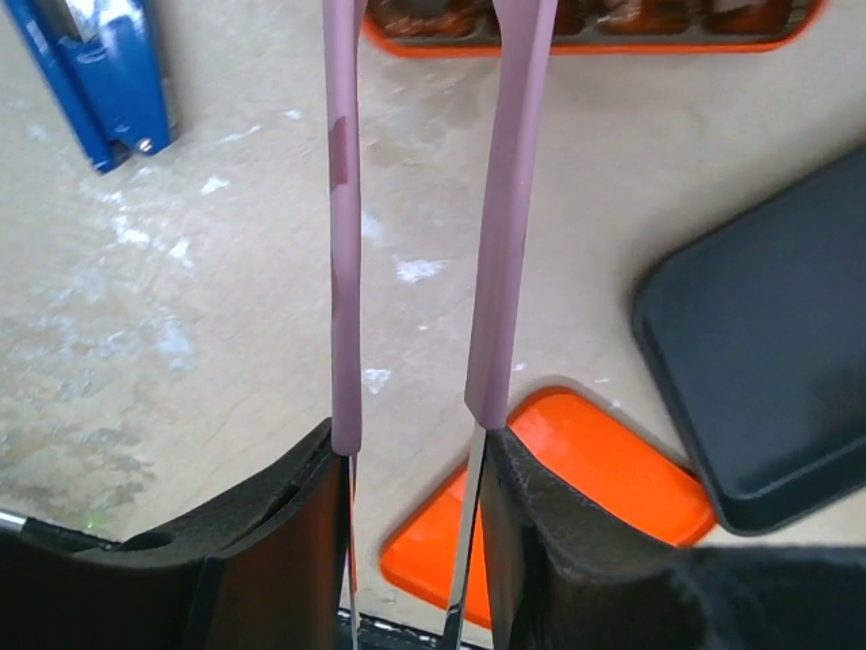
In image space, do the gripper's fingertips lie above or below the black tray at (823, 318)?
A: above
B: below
B

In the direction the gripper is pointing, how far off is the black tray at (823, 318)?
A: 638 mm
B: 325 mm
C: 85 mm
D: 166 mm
D

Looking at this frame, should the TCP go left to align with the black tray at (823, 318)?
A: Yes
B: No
B

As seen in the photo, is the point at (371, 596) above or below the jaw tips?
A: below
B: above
A

